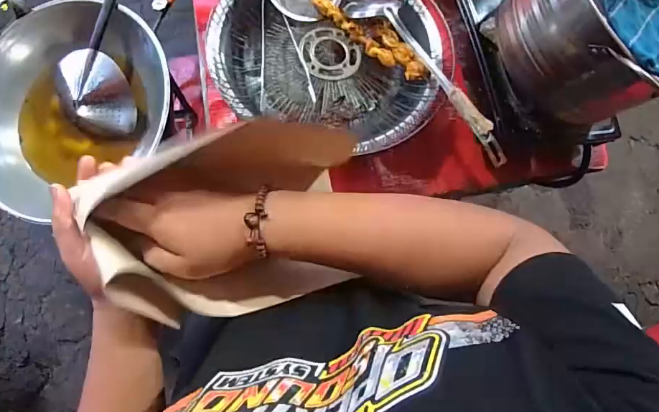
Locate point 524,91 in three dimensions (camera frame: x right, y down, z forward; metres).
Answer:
(0.297, -0.171, 0.600)

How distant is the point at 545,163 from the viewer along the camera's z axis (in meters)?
0.733

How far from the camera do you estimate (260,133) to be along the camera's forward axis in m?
0.443

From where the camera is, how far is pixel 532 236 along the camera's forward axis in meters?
0.356

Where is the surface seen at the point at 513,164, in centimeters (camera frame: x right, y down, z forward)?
(32.9, -7.4, 73.0)

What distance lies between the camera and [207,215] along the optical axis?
14.16 inches

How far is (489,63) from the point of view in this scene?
0.668 metres

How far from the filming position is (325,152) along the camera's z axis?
47.7cm

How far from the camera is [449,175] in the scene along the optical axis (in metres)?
0.723

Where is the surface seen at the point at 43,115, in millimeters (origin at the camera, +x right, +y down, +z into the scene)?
(-590, -202, 769)

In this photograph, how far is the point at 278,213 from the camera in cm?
36.5

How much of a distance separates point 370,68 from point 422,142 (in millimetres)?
150

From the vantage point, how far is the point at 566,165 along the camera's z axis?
0.738 metres
